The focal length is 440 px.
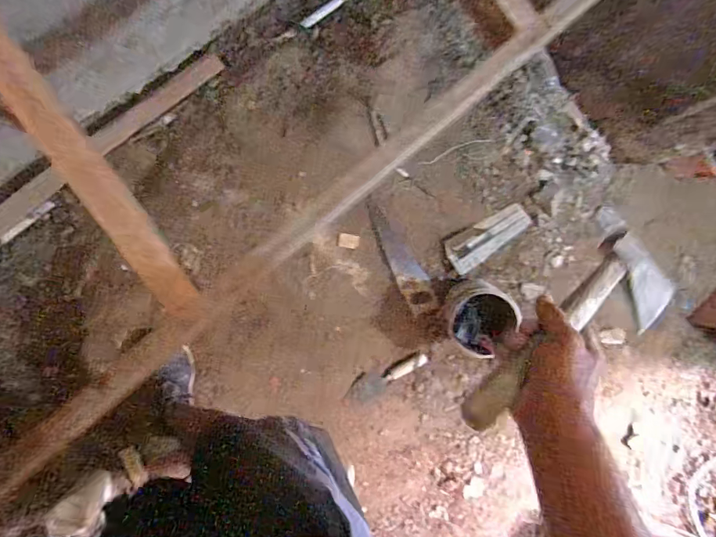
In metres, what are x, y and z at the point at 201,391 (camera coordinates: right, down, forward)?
(-0.431, 0.335, 1.165)

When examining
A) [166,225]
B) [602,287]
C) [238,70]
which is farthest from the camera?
[238,70]

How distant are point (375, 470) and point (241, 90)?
47.15 inches

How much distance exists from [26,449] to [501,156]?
1573 mm

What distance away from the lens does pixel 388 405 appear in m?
1.312

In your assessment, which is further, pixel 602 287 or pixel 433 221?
pixel 433 221

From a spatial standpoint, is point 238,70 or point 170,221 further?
point 238,70

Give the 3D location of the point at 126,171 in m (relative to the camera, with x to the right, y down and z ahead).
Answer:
(-0.618, -0.256, 1.115)

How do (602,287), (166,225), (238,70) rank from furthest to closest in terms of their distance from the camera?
(238,70)
(166,225)
(602,287)

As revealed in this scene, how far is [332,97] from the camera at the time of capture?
1.319 meters

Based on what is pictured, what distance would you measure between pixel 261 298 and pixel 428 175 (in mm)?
609

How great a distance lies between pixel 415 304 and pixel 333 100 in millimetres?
660

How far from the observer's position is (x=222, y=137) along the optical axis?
1.214 metres

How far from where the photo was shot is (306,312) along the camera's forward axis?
1.255m

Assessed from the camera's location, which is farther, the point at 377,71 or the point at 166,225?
the point at 377,71

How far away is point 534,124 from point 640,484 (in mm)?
1234

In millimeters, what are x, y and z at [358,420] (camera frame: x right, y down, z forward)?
(-5, 449, 1294)

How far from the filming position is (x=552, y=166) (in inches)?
55.27

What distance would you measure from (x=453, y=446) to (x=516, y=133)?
97.3 centimetres

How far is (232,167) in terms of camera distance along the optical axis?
119.9cm

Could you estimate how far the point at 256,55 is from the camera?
4.307 ft

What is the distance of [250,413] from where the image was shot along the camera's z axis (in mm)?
1222

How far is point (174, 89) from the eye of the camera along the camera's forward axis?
122.7 centimetres
